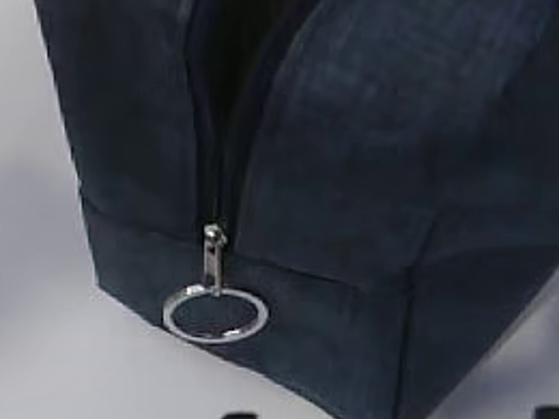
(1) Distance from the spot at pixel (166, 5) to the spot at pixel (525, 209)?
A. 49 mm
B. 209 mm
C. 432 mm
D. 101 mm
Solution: D.
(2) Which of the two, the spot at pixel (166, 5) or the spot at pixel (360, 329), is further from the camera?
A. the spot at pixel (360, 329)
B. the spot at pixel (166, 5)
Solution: A.
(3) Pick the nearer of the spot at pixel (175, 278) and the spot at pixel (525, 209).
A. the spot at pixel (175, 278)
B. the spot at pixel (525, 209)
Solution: B.
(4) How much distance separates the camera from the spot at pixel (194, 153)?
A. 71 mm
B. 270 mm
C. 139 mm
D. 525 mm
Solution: B.
